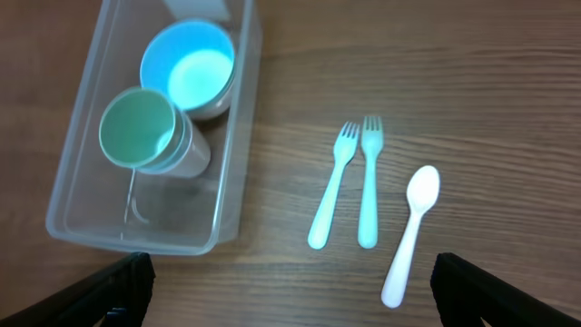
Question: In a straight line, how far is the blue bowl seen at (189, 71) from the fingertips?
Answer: It's 37 centimeters.

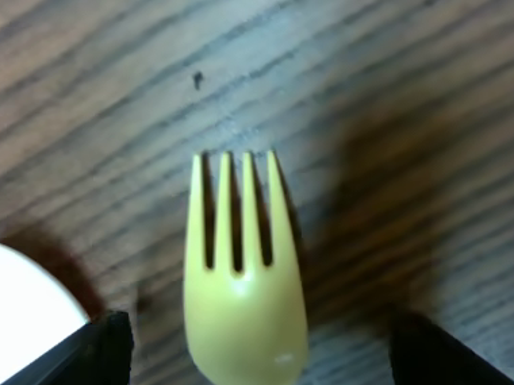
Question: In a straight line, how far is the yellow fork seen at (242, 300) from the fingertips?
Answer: It's 1 centimeter.

